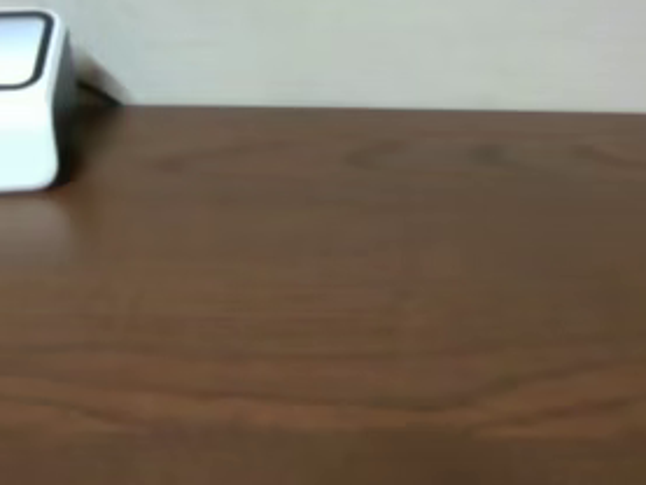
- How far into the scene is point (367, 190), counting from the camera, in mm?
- Approximately 486 mm
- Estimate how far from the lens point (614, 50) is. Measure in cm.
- Approximately 55.2 cm
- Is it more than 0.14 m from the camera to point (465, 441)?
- Yes
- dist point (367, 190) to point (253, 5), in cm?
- Approximately 17.6 cm
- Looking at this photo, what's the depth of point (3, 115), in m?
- Approximately 0.460 m
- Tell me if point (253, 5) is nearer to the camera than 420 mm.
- No
